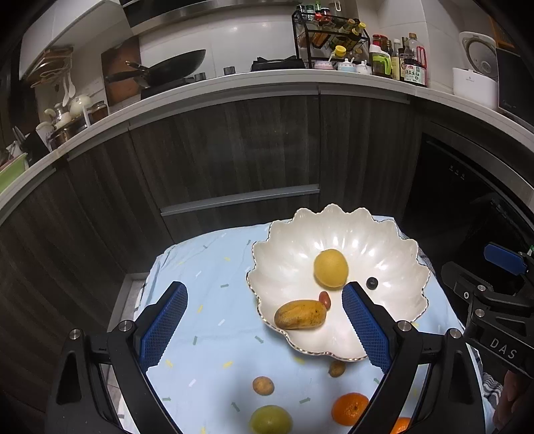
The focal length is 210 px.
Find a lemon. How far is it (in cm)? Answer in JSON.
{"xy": [331, 268], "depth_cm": 30.3}
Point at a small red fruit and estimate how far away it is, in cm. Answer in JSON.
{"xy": [324, 298], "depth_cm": 28.6}
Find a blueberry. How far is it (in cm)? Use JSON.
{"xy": [371, 282], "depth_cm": 29.7}
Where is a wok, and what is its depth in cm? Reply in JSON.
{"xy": [174, 67], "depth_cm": 53.5}
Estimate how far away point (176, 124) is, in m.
0.51
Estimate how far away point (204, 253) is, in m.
0.41
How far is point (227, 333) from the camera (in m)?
0.28
